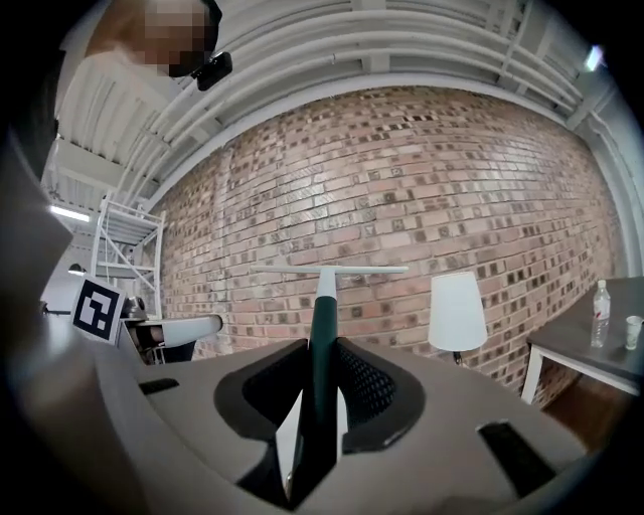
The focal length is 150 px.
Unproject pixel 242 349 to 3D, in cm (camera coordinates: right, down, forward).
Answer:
(-41.4, 46.8, 64.8)

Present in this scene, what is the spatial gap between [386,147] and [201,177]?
4.469 feet

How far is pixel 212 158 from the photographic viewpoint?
969mm

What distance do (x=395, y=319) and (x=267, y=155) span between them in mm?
1070

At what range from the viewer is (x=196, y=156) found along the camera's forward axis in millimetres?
1086

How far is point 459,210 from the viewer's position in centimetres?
47.8

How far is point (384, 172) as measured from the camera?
0.581 meters

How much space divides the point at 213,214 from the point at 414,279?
1.140 metres

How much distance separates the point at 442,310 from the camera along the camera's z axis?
304 mm

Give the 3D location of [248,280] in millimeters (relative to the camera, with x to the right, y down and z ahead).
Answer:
(-365, 109, 686)

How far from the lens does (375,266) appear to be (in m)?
0.544

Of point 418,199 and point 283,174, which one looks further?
point 283,174

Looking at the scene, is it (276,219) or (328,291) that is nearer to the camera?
(328,291)

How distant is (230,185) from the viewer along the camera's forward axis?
0.825 meters

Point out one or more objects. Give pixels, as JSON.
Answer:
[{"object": "blade", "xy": [329, 271]}, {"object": "dark green handle", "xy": [322, 333]}]

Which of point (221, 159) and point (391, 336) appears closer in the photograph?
point (391, 336)

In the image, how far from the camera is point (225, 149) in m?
0.933

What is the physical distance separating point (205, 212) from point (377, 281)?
3.697 feet
